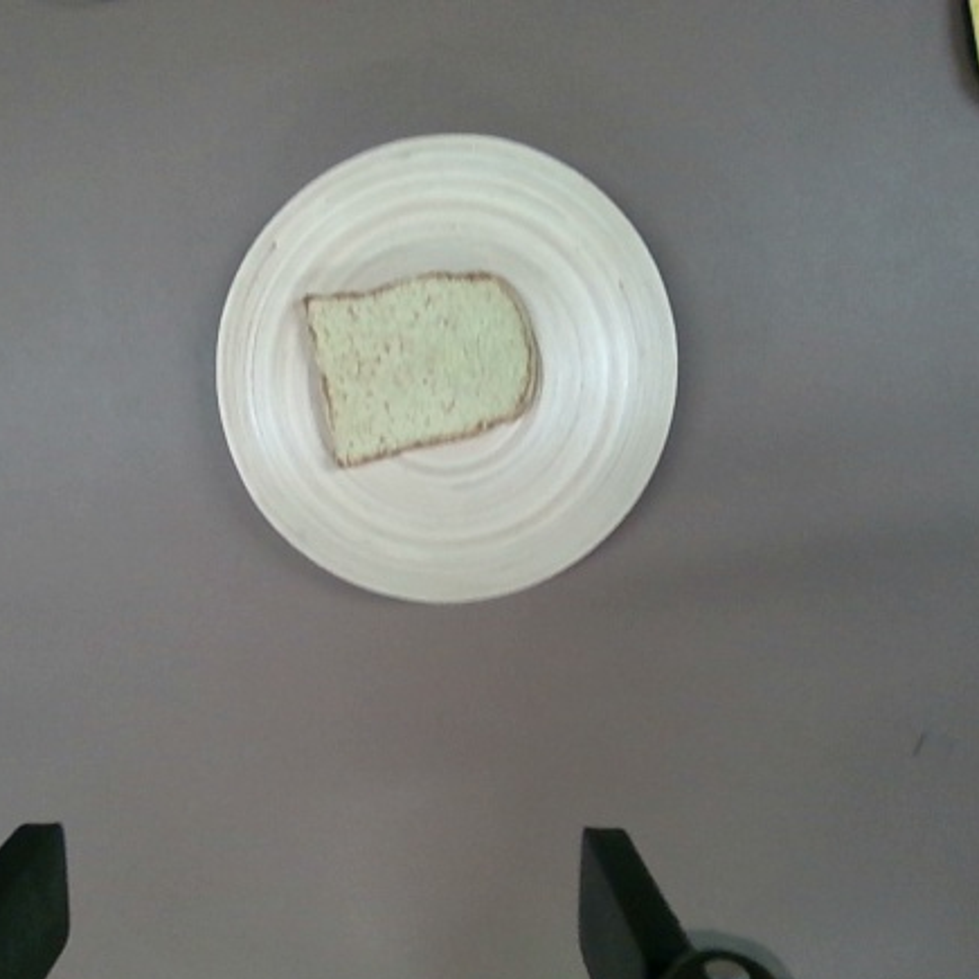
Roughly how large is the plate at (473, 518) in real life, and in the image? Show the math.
Real span: about 30.3 cm
Opposite edges: (446, 136), (446, 602)
Span in pixels = 602 - 136 = 466 px
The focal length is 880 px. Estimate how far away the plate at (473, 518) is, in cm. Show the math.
Depth = focal length * real span / span in pixels = 880 * 30.3 / 466 = 57.2 cm
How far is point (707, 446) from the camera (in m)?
0.60
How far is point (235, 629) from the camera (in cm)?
65.4
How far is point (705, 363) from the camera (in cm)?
59.5
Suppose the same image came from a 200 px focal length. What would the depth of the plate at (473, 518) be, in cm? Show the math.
Depth = focal length * real span / span in pixels = 200 * 30.3 / 466 = 13.0 cm
